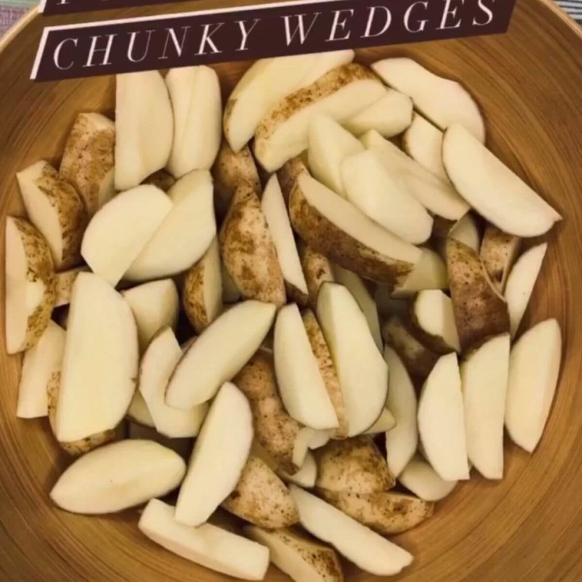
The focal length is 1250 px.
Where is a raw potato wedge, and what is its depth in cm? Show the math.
Position in the image: (96, 361)
Edge pixels: (87, 437), (104, 280)
Apparent size = √((104 − 87)² + (437 − 280)²) = 158 px
Actual size ≈ 9.0 cm
Depth = focal length × actual size ÷ apparent size = 1250 × 9.0 ÷ 158 = 71.2 cm
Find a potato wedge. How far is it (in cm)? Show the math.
Position in the image: (27, 285)
Edge pixels: (25, 220), (27, 348)
Apparent size = √((27 − 25)² + (348 − 220)²) = 128 px
Actual size ≈ 7.2 cm
Depth = focal length × actual size ÷ apparent size = 1250 × 7.2 ÷ 128 = 70.3 cm
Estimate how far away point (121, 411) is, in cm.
71.5
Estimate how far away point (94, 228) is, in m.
0.71
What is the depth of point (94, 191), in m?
0.72
